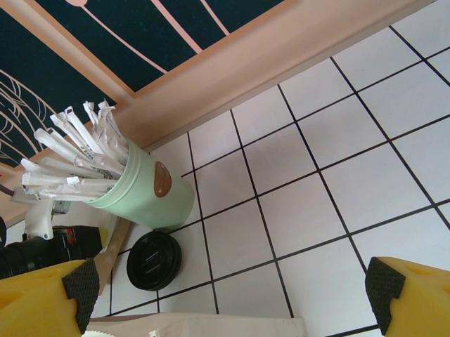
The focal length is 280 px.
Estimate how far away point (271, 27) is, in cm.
46.2
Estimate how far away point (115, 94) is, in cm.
51.1
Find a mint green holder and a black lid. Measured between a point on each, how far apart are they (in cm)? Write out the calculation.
Mint green holder: at (131, 199), depth ≈ 37.7 cm
Black lid: at (153, 263), depth ≈ 44.1 cm
Gap in the image plane ≈ 10.9 cm
Depth gap = 44.1 - 37.7 = 6.4 cm
Total distance = sqrt(gap in the image plane^2 + depth gap^2) = sqrt(10.9^2 + 6.4^2) = 12.6 cm
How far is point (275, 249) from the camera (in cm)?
38.0
